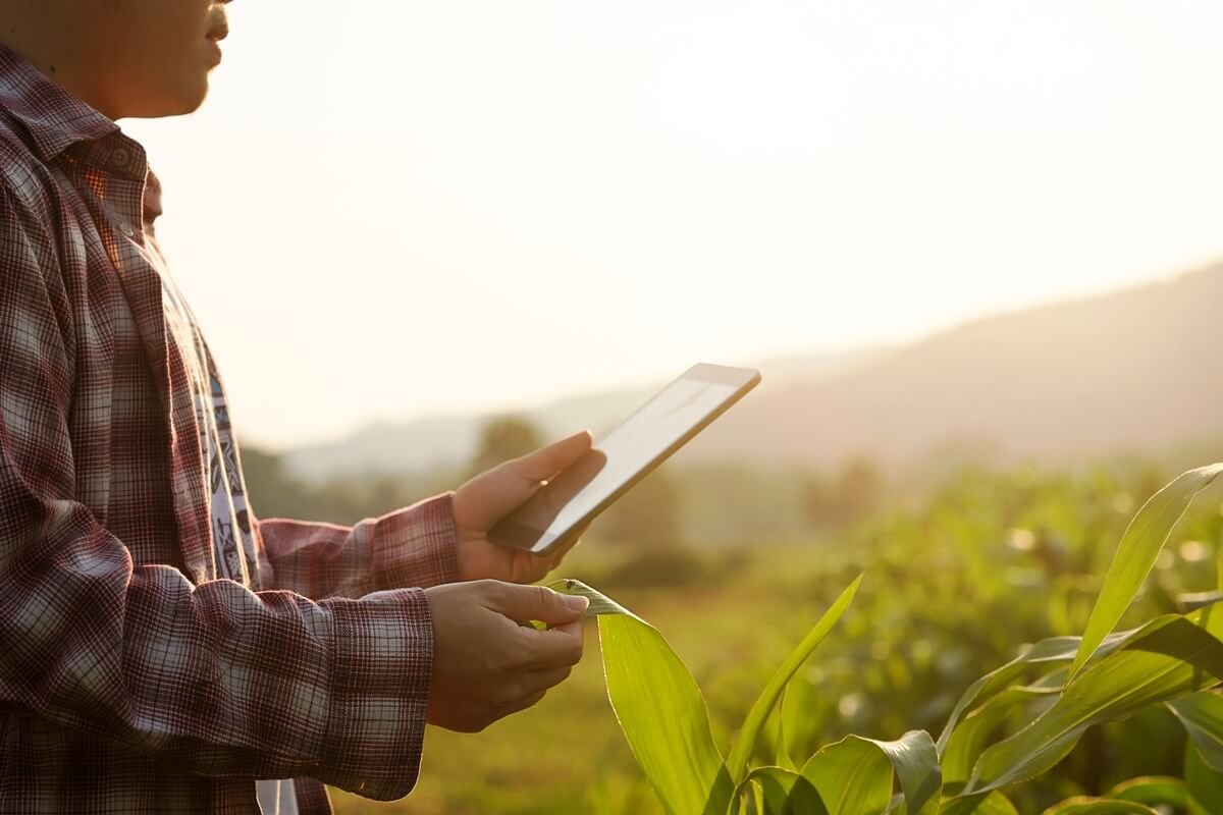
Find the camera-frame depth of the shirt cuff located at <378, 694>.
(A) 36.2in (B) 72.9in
(A)
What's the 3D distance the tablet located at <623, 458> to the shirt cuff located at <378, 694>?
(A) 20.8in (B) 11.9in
(B)
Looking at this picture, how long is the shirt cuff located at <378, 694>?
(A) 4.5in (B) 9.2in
(A)
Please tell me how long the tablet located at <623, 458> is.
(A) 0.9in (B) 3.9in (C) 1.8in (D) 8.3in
(D)
